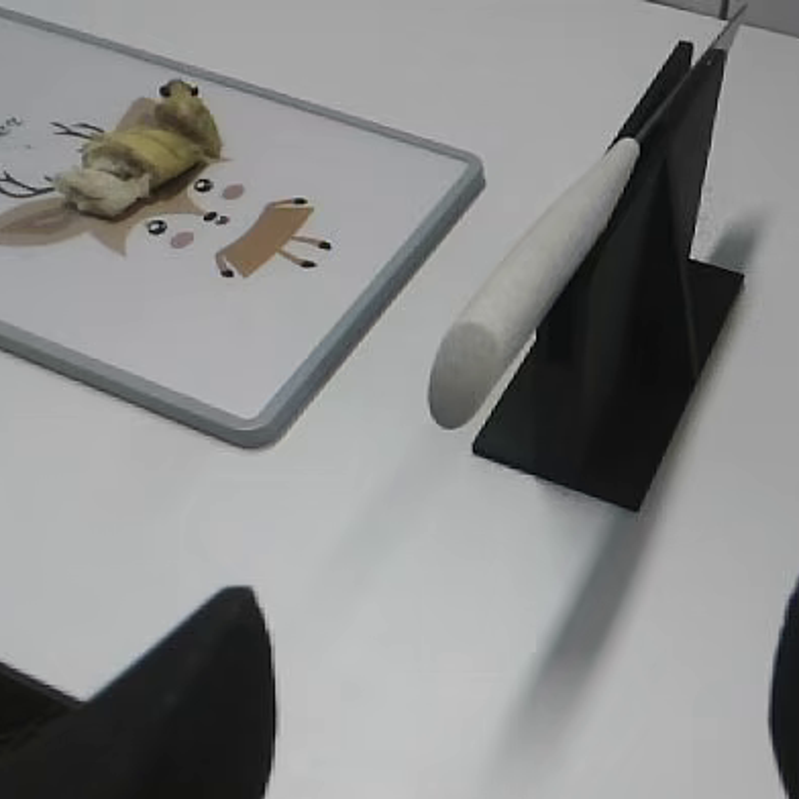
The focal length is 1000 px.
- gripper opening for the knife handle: 2.1 centimetres
